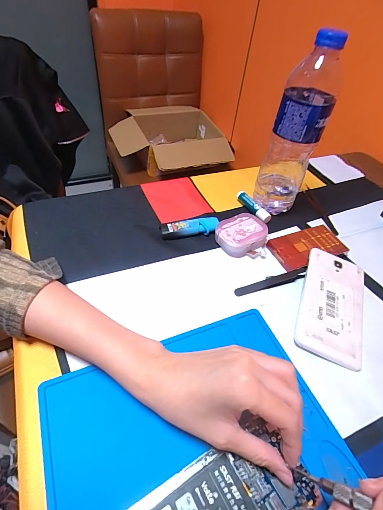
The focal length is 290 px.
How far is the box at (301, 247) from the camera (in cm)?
39.9
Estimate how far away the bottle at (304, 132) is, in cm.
39.1
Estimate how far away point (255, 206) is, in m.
0.442
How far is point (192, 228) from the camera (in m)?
0.395
